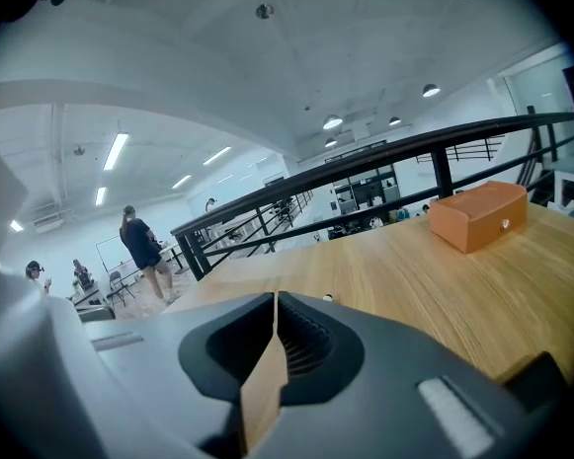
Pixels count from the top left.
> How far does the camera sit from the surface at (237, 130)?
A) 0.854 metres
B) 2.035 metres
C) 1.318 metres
B
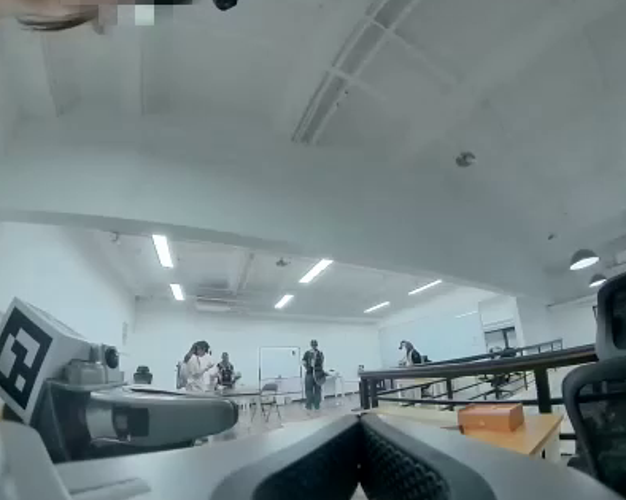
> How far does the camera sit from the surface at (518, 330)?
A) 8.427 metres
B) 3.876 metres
B
